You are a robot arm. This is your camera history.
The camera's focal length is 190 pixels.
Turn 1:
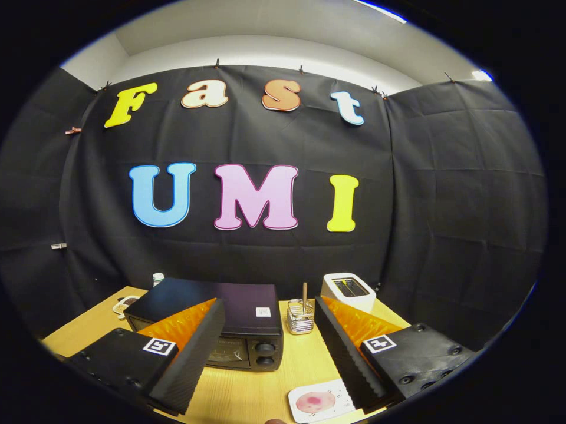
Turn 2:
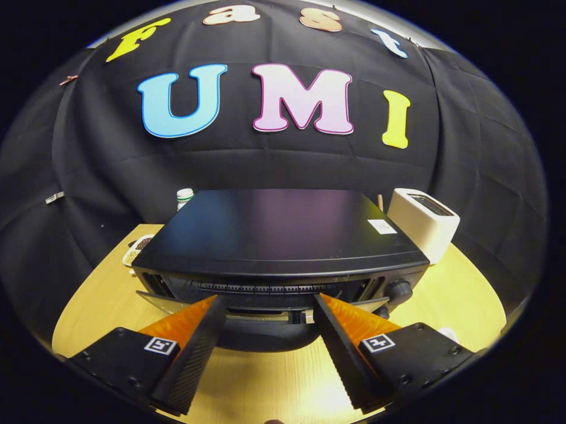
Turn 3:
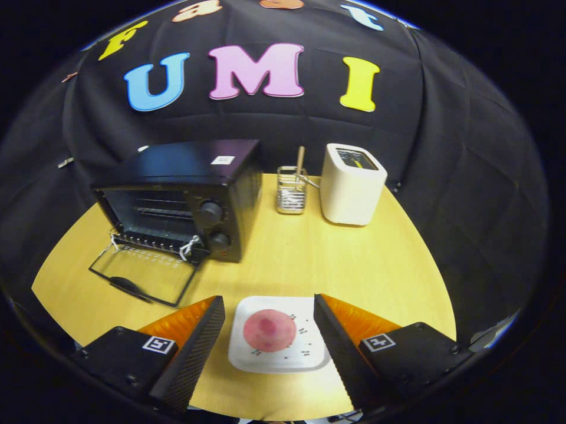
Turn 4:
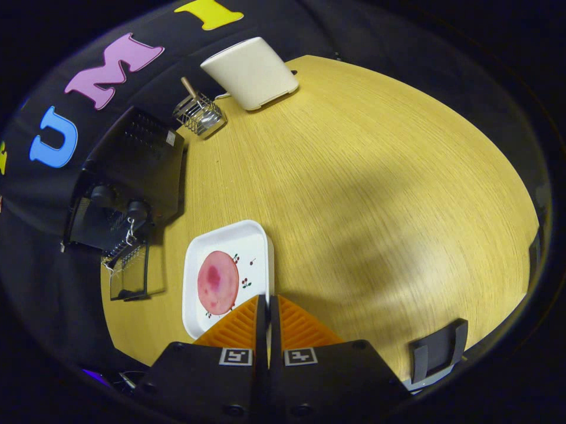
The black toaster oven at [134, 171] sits 0.223 m from the camera.
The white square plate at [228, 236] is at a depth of 0.207 m.
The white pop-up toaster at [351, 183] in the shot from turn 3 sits 0.394 m from the camera.
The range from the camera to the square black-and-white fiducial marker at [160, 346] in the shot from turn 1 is 0.052 m.
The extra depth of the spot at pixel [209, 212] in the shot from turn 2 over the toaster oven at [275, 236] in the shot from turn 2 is 0.049 m.
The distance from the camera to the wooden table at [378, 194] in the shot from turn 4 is 0.177 m.
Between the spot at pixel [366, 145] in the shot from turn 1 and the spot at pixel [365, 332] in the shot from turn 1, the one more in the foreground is the spot at pixel [365, 332] in the shot from turn 1.
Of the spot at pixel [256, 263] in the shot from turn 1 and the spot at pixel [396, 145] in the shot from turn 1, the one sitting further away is the spot at pixel [396, 145] in the shot from turn 1.
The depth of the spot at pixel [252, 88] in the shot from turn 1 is 0.799 m.
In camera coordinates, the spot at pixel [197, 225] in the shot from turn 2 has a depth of 0.222 m.
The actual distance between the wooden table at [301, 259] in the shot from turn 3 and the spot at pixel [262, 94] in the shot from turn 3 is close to 0.669 m.
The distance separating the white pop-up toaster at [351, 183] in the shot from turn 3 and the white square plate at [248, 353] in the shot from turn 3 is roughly 0.407 m.
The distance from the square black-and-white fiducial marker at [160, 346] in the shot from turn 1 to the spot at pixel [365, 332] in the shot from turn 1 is 0.105 m.
